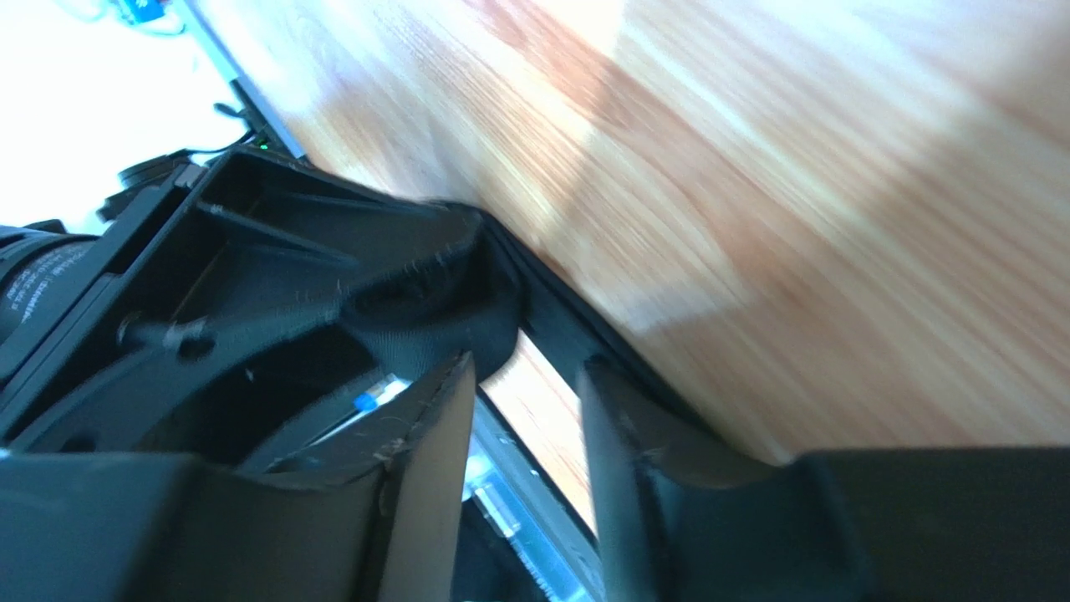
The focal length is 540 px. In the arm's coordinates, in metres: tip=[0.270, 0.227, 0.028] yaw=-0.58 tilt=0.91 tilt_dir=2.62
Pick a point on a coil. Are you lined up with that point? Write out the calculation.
Coil: at (434, 308)
Spot straight below the gripper: (570, 331)
Offset right in the image ≈ -0.027 m
Offset up in the image ≈ 0.006 m
Image right, in the arm's axes = (cos(yaw), sin(yaw)) = (cos(-0.58), sin(-0.58)) = (0.836, -0.548)
Image up, in the arm's axes = (-sin(yaw), cos(yaw)) = (0.548, 0.836)
Move = offset right × image right + offset up × image up = -0.027 × (0.836, -0.548) + 0.006 × (0.548, 0.836) = (-0.019, 0.020) m
New position = tip + move = (0.270, 0.227) + (-0.019, 0.020) = (0.251, 0.247) m
Length of the move = √((-0.019)² + 0.020²) = 0.028 m
Lined up (within 0.02 m)? 0.028 ≥ 0.02, so no
